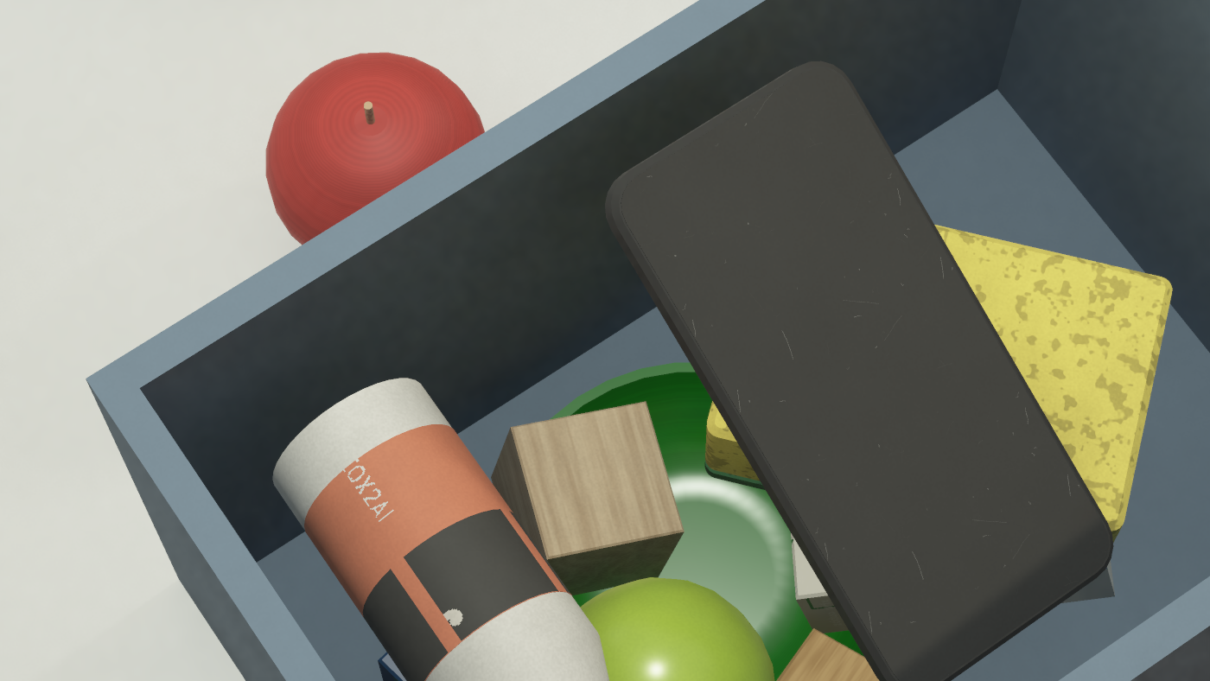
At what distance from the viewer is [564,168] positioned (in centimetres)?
78.0

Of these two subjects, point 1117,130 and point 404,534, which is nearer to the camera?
point 404,534

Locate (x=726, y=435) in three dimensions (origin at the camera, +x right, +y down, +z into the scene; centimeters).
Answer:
(3.1, 2.4, 77.9)

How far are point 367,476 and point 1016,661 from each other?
0.771ft

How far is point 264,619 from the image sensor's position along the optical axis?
0.71m

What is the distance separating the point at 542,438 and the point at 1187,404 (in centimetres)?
20.3

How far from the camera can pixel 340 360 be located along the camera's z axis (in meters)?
0.80

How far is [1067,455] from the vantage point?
2.501 ft

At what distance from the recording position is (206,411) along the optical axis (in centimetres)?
77.0

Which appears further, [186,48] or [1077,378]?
[186,48]

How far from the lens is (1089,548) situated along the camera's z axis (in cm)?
76.1

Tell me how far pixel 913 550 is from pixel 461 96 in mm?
227

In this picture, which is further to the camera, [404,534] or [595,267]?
[595,267]

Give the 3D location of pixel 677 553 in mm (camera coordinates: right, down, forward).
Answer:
(21, 62, 887)

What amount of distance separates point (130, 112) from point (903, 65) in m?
0.24

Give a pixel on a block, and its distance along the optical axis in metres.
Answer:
(592, 495), 0.830 metres

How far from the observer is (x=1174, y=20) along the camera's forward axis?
80.6 centimetres

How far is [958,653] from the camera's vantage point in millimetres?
748
